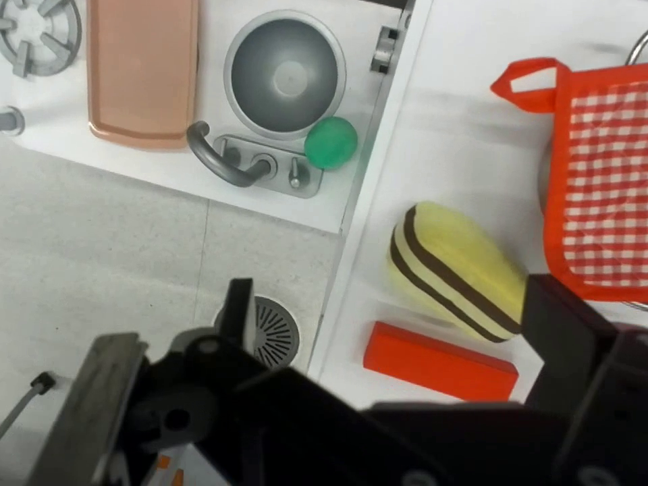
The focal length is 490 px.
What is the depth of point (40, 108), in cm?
72.6
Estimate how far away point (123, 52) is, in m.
0.664
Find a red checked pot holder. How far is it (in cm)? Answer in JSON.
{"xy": [640, 208], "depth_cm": 22.8}
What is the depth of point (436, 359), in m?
0.317
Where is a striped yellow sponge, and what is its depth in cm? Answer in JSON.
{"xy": [453, 272], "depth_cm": 25.8}
